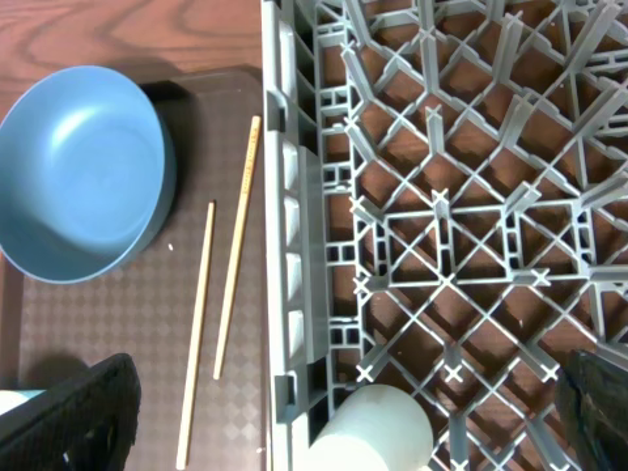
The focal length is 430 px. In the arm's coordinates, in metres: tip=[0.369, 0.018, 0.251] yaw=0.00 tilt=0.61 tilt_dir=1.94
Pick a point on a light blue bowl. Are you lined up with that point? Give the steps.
Light blue bowl: pixel (81, 164)
Going straight down, the gripper lands at: (419, 319)
Error right in the image: about -0.341 m
Error up in the image: about 0.150 m
Image right, in the arm's axes = (cos(yaw), sin(yaw)) = (cos(0.00), sin(0.00)) = (1.000, 0.000)
Image up, in the arm's axes = (-sin(yaw), cos(yaw)) = (0.000, 1.000)
Move = error right * image right + error up * image up = -0.341 * (1.000, 0.000) + 0.150 * (0.000, 1.000) = (-0.341, 0.150) m
Target = tip + move = (0.369, 0.018) + (-0.341, 0.150) = (0.028, 0.168) m
Length of the move = sqrt((-0.341)^2 + 0.150^2) = 0.373 m
Lined up (within 0.02 m)? 0.373 >= 0.02, so no
